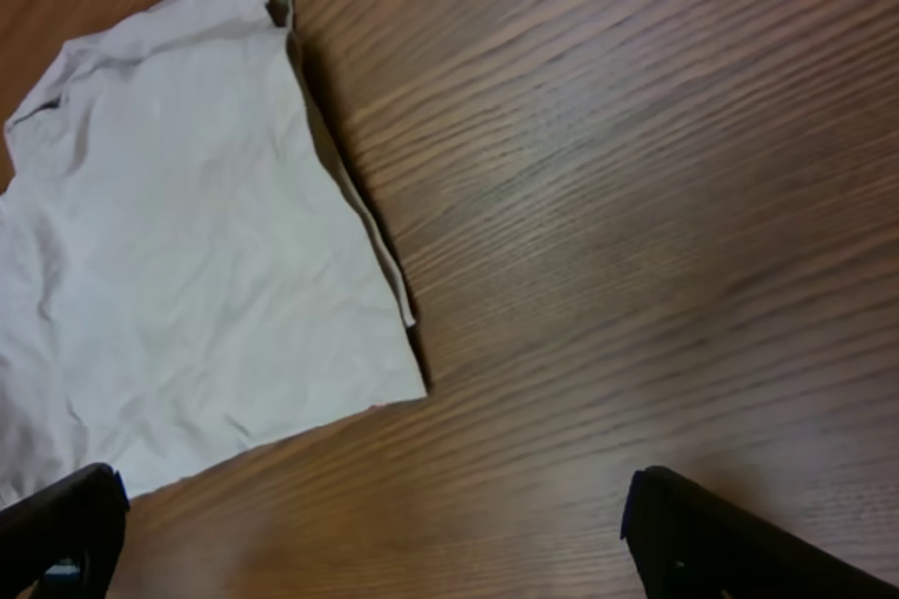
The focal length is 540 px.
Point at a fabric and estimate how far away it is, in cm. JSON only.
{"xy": [152, 316], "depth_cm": 43.3}
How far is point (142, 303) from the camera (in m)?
0.434
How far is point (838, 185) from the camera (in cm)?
23.0
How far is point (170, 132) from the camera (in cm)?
38.0
